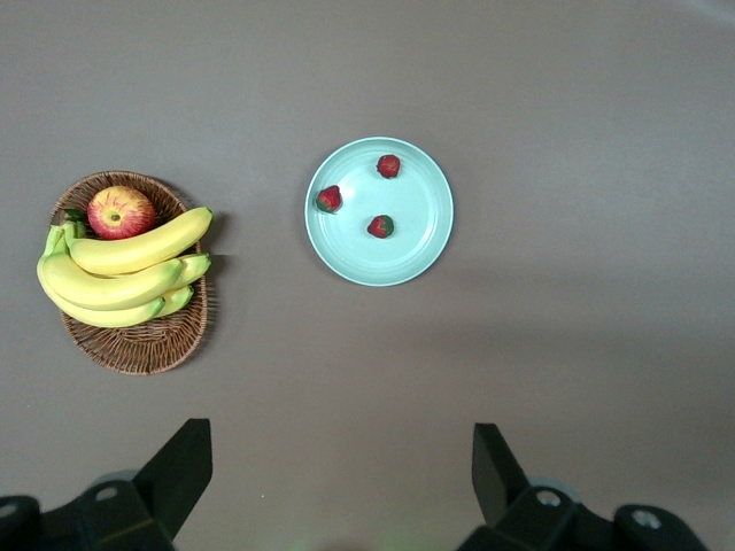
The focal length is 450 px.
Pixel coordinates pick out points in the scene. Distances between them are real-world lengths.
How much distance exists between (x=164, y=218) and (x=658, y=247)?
2.287ft

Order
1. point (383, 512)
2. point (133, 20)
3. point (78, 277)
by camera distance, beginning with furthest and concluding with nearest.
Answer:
point (383, 512), point (133, 20), point (78, 277)

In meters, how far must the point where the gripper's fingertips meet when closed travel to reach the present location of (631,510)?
0.10

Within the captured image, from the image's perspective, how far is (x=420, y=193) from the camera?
61.3 cm

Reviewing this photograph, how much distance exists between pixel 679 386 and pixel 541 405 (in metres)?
0.21

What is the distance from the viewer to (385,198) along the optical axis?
61.5 centimetres

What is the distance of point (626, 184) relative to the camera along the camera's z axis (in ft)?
2.02

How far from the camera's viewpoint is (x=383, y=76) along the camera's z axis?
0.59 m

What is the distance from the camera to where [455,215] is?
24.52 inches

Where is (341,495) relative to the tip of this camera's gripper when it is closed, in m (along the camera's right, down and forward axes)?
(-0.035, 0.272, 0.524)

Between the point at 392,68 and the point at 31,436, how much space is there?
0.76 m

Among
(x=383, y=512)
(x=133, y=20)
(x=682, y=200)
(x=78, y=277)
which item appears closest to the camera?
(x=78, y=277)

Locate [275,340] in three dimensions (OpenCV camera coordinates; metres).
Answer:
(-0.140, 0.087, 0.649)

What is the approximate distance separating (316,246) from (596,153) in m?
0.41

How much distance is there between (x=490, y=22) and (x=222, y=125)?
384mm

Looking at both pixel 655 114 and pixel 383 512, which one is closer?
pixel 655 114

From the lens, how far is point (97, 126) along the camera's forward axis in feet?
1.97

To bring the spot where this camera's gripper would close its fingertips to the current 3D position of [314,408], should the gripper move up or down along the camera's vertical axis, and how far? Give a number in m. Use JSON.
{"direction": "down", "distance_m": 0.129}

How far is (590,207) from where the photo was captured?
62.2 centimetres

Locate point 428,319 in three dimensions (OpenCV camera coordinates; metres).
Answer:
(0.084, 0.057, 0.646)

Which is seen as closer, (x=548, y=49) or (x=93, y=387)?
(x=548, y=49)

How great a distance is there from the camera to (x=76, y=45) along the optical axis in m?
0.58

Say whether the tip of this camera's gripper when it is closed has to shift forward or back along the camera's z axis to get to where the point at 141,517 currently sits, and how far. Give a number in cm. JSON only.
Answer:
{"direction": "back", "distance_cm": 7.3}

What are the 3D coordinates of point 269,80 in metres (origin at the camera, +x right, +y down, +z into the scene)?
(-0.136, -0.267, 0.593)

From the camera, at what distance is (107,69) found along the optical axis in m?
0.59

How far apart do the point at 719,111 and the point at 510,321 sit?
401 millimetres
